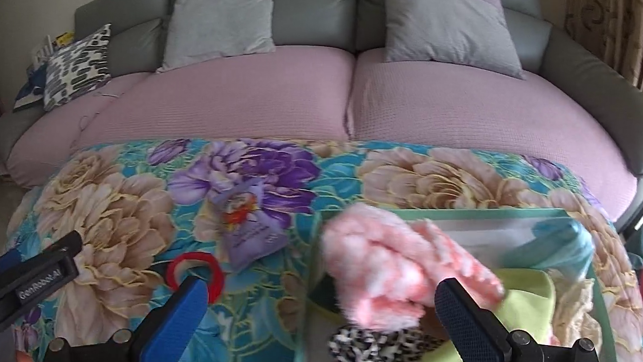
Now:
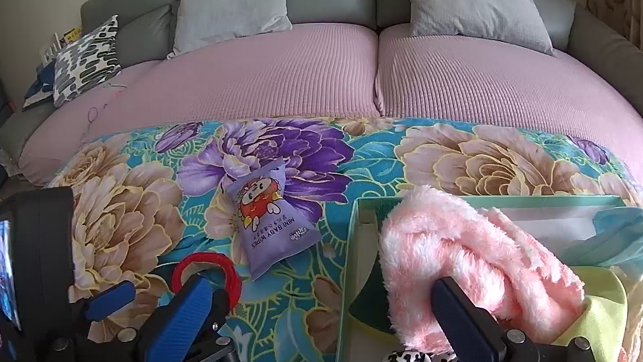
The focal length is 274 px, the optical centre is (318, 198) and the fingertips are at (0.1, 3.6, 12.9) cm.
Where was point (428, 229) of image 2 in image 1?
[356, 233]
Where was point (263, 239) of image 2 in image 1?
[243, 241]
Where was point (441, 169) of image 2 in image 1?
[394, 187]
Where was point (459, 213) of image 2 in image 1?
[379, 220]
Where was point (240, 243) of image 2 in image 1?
[224, 244]
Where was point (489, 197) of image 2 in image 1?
[433, 210]
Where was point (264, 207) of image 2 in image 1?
[245, 216]
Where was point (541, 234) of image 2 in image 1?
[481, 242]
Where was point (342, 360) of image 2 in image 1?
[303, 338]
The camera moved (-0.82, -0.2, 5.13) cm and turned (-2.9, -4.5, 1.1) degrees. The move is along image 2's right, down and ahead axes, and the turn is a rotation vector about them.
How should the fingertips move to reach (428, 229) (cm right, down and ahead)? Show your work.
In image 1: (356, 233)
Lens distortion: too large to triangulate
Depth by eye ~ 11.3 cm
Right of the camera ~ 4.8 cm
Down from the camera ~ 1.4 cm
Offset = (right, down, depth) - fingertips = (4.8, 1.4, 11.3) - (0.1, 3.6, 12.9) = (4.7, -2.2, -1.6) cm
Between the fingers? no
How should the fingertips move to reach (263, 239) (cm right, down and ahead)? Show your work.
In image 1: (243, 241)
Lens distortion: too large to triangulate
Depth by eye ~ 20.7 cm
Right of the camera = (x - centre x) * depth / focal length = (263 - 318) * 20.7 / 274 = -4.2 cm
Down from the camera = (y - centre y) * depth / focal length = (239 - 198) * 20.7 / 274 = 3.1 cm
Offset = (right, down, depth) - fingertips = (-4.2, 3.1, 20.7) - (0.1, 3.6, 12.9) = (-4.3, -0.5, 7.8) cm
Between the fingers? no
